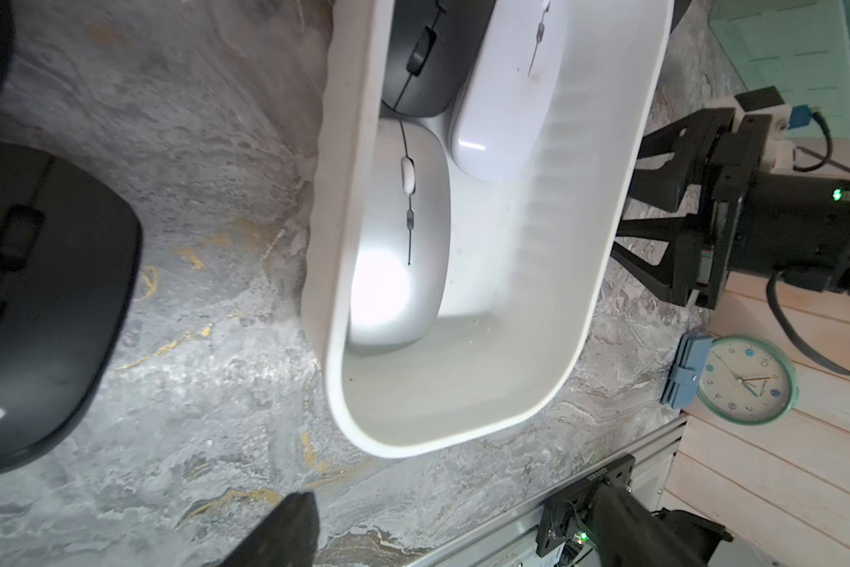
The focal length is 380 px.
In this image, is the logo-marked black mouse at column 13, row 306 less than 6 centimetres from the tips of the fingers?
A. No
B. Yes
A
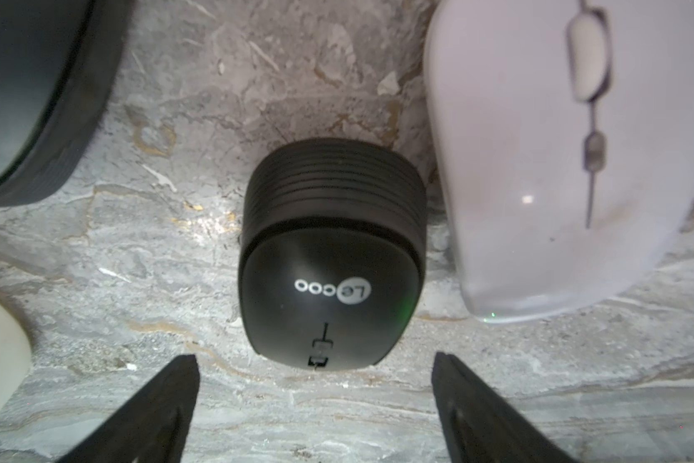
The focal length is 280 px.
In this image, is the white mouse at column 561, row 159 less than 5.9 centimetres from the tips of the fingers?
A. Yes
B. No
B
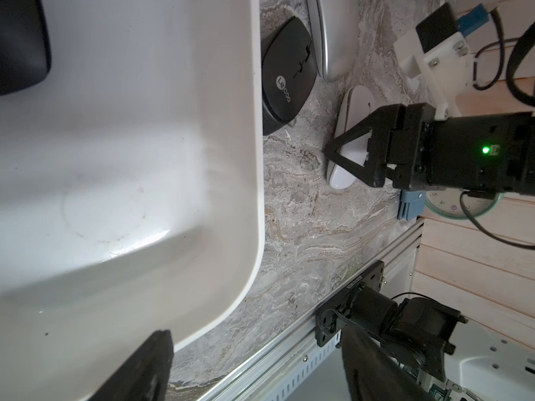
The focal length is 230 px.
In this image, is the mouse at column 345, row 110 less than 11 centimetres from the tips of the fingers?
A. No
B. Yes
A
